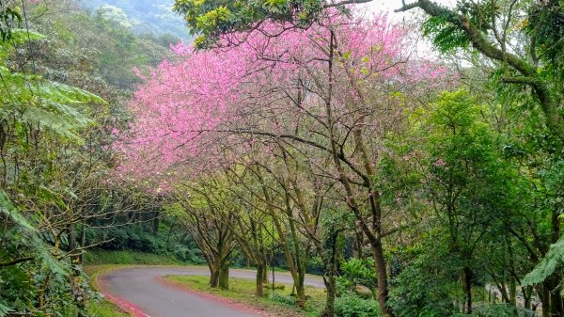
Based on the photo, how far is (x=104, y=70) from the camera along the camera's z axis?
37.3 m

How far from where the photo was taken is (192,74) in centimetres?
1545

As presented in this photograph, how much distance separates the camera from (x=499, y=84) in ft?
25.7

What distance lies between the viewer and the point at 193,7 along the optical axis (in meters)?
7.85

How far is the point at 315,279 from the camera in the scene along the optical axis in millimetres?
37875

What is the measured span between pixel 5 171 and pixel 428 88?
32.1 feet

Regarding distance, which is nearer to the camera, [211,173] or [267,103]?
[267,103]

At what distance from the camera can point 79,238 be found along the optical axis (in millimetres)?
27719

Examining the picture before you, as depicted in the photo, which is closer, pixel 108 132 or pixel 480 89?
pixel 480 89

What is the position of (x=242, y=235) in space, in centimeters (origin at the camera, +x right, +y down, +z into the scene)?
(-171, 338, 2227)

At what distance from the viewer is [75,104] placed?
42.1 ft

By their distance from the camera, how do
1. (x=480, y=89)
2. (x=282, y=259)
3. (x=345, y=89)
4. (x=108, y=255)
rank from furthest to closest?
(x=282, y=259) > (x=108, y=255) > (x=480, y=89) > (x=345, y=89)

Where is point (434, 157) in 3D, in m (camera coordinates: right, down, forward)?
(2.63, -0.02, 8.75)

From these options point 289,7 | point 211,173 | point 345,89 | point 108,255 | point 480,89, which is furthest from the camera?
point 108,255

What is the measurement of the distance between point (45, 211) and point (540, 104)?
24.8 feet

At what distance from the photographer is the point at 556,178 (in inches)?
252

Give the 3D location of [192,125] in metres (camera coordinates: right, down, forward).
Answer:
(-2.22, -0.81, 12.57)

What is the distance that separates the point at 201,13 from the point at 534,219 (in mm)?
6462

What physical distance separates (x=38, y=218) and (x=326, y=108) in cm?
620

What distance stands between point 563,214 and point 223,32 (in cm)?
516

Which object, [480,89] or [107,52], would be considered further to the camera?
[107,52]

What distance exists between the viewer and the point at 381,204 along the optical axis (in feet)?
34.6

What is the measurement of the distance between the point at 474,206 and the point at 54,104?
6684mm
